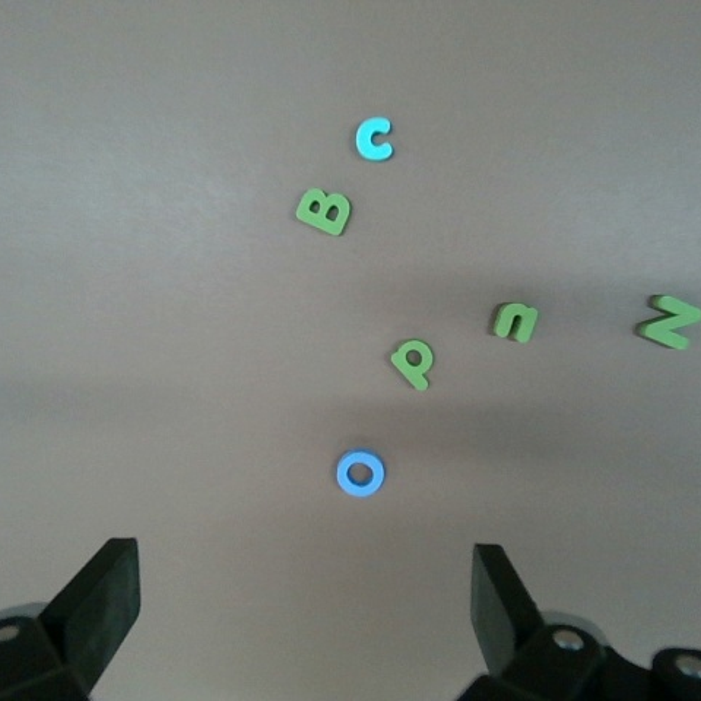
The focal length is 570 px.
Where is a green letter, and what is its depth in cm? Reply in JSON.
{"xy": [316, 205], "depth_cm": 36.8}
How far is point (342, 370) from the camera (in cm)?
38.9
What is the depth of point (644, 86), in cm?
35.5
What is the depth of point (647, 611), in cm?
42.4
